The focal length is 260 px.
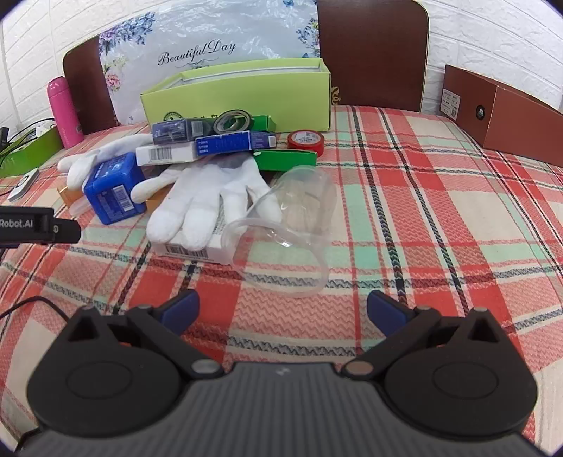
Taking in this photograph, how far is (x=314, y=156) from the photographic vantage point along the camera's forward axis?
24.2 cm

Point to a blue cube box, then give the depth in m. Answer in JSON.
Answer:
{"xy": [113, 190], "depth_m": 0.219}

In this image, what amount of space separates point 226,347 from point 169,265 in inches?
3.46

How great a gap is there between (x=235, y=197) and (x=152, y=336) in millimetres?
150

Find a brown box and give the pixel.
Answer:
(503, 113)

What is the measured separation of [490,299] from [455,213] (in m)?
0.105

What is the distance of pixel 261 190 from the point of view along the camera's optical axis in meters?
0.220

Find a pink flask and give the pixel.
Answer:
(65, 111)

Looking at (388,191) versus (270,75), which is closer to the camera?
(388,191)

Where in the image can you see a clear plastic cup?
[292,225]

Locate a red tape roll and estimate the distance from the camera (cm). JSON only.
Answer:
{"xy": [305, 141], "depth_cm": 30.9}

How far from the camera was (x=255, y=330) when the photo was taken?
0.156 m

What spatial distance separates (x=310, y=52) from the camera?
0.401m

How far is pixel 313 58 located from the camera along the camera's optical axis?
40.3 cm

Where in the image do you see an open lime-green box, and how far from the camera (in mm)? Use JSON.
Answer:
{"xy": [239, 95], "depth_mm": 321}

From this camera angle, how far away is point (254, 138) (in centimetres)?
23.4

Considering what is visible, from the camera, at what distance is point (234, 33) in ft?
1.256

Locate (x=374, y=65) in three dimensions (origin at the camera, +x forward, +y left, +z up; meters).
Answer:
(0.401, -0.172, 0.310)

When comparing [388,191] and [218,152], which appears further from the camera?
[388,191]

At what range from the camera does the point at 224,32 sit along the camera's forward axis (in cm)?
38.2

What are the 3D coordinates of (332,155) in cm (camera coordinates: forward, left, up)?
(31.5, -6.2, 9.3)

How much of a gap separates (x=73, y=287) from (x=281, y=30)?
49.9cm

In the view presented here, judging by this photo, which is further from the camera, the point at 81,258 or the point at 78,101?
the point at 78,101
